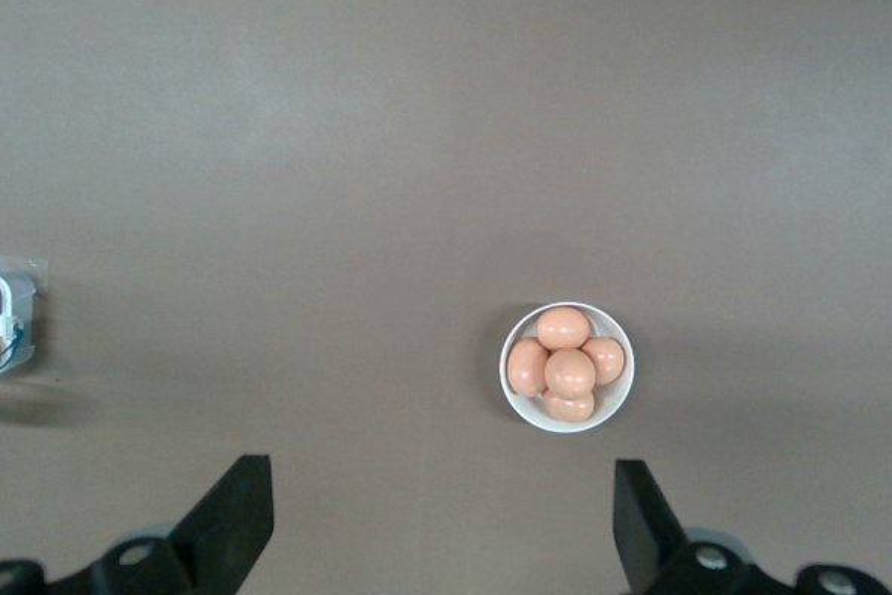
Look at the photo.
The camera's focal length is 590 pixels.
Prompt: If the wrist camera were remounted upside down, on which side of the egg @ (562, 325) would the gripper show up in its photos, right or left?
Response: right

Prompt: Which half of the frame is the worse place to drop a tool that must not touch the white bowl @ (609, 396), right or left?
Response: right

